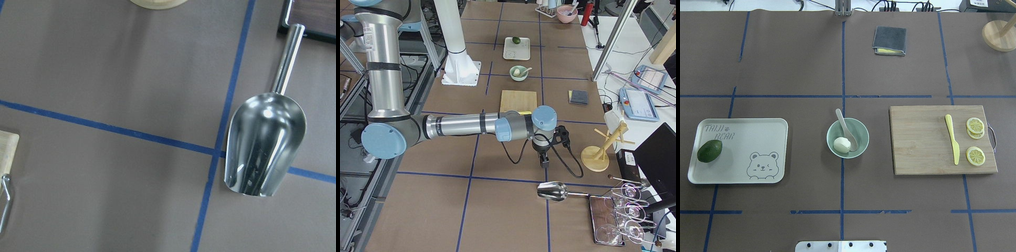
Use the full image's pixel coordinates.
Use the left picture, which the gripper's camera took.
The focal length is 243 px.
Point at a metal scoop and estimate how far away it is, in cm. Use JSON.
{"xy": [266, 145], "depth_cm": 33.0}
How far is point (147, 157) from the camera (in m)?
0.368
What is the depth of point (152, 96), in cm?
37.6
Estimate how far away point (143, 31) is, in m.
0.386
